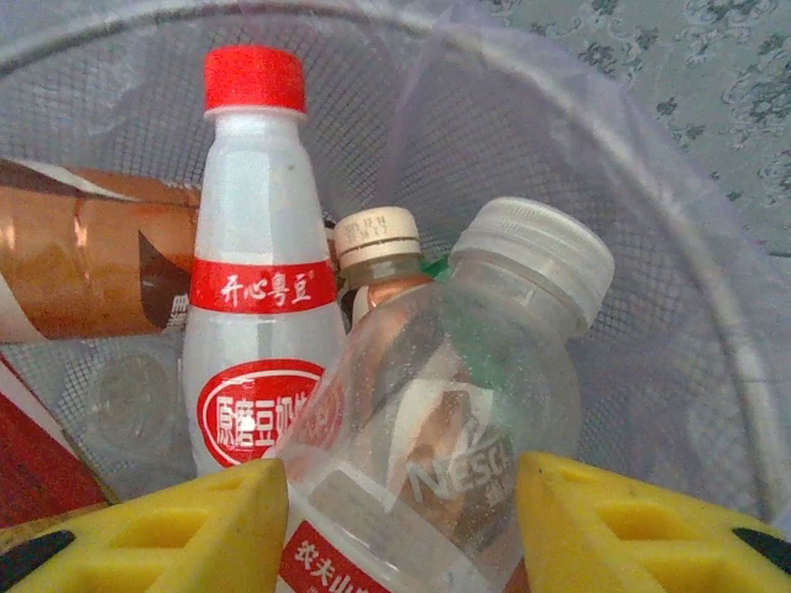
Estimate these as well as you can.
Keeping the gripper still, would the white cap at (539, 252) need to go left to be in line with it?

yep

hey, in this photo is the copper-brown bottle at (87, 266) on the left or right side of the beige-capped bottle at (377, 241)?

left

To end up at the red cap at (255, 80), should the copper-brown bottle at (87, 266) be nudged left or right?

right

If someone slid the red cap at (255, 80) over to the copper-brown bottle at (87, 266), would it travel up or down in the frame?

down

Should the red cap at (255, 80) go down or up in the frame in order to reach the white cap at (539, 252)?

down

